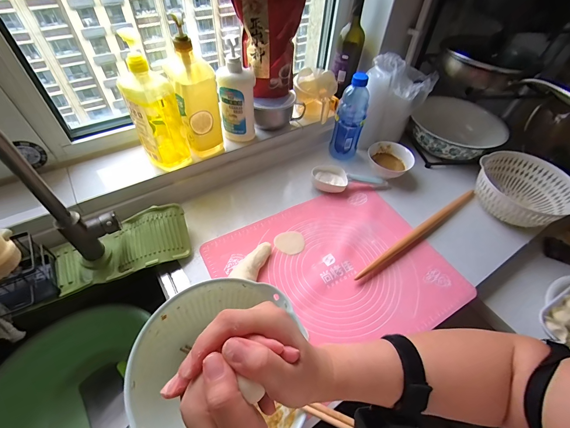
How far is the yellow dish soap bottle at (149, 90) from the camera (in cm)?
60.8
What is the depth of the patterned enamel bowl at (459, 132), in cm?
90.1
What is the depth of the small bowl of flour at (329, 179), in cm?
78.6
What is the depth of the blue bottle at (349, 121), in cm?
80.4
